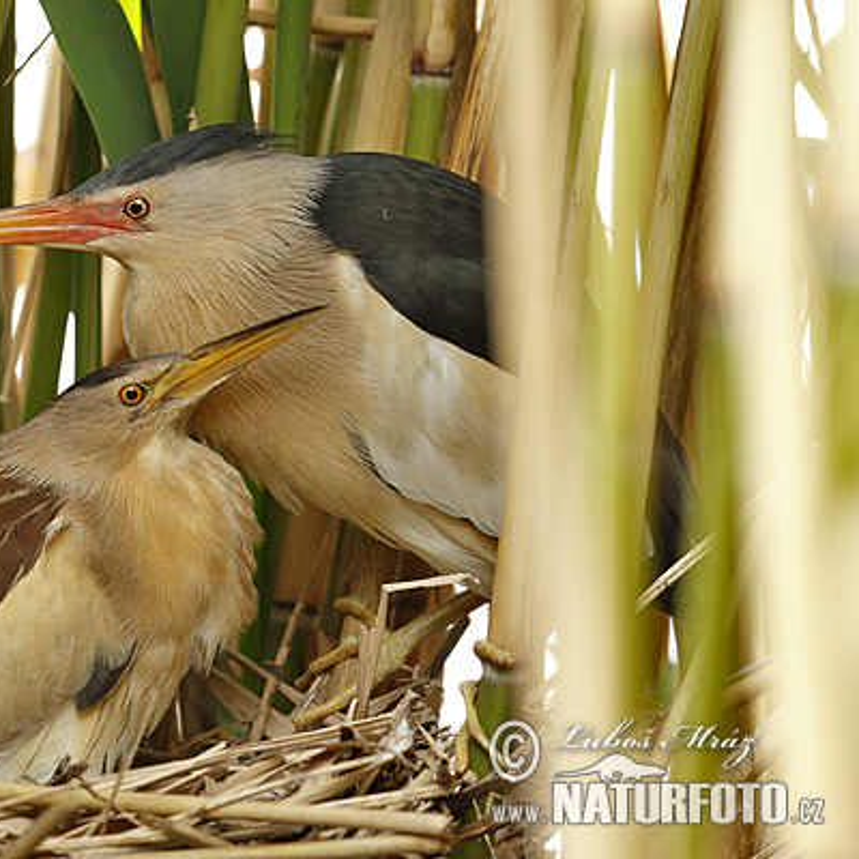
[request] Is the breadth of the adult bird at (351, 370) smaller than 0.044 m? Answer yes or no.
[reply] no
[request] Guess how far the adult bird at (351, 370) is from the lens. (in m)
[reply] I'd say 0.603 m.
